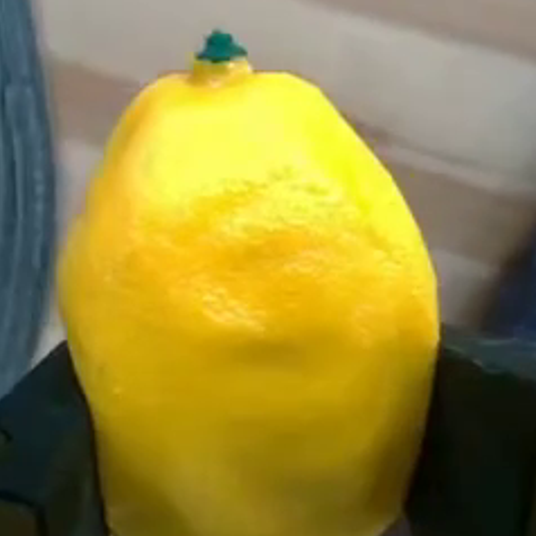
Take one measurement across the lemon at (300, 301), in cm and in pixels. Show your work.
Physical size ≈ 4.1 cm
Edge pixels: (73, 353), (433, 271)
Size in the image = √((433 - 73)² + (353 - 271)²) = 369 px
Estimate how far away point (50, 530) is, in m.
0.06
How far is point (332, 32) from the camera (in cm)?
16.1
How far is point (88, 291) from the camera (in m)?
0.08
